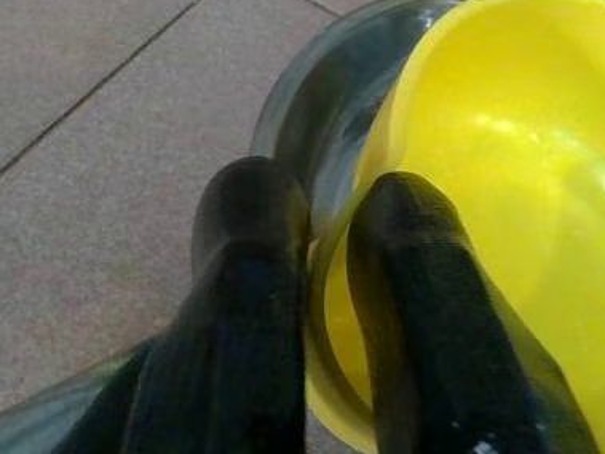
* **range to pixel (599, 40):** 6.3 in.
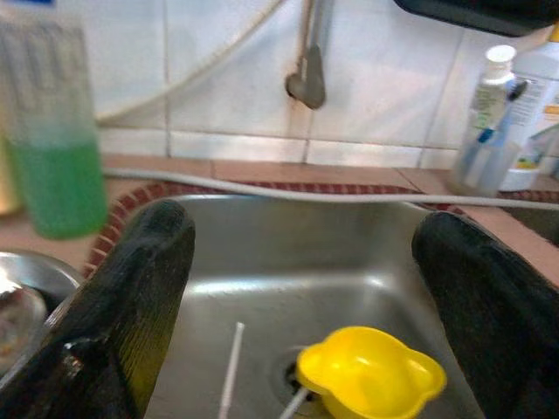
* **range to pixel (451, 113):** 21.0 in.
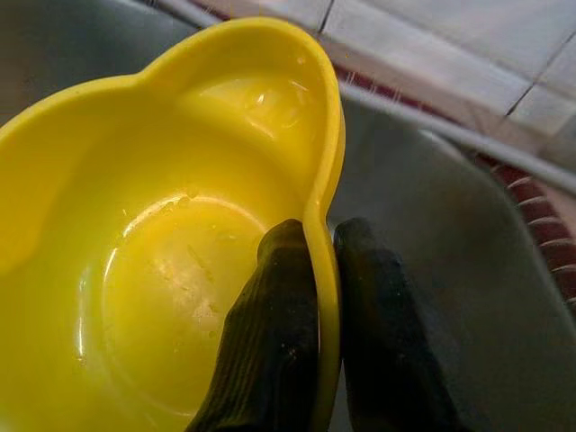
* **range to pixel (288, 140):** 4.4 in.
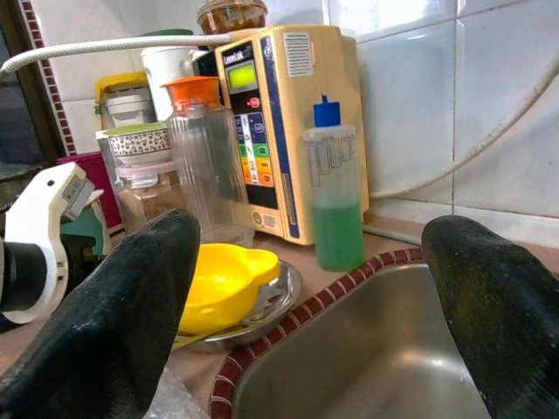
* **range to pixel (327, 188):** 15.7 in.
